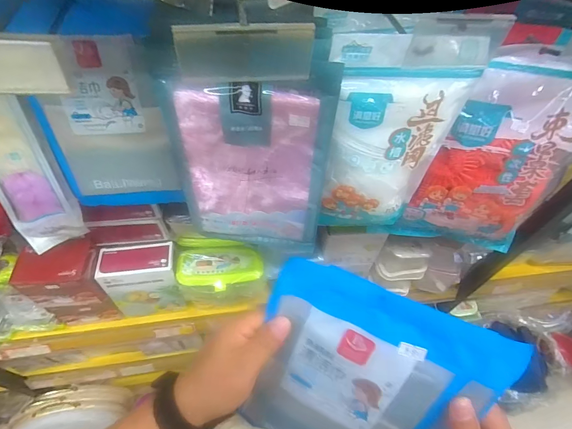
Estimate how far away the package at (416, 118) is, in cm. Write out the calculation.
Opposite edges: (392, 34), (392, 223)
Real size: about 23.4 cm
Size in pixels = 223 - 34 = 189 px
Focal length: about 330 px
Distance = focal length * real size / size in pixels = 330 * 23.4 / 189 = 40.9 cm
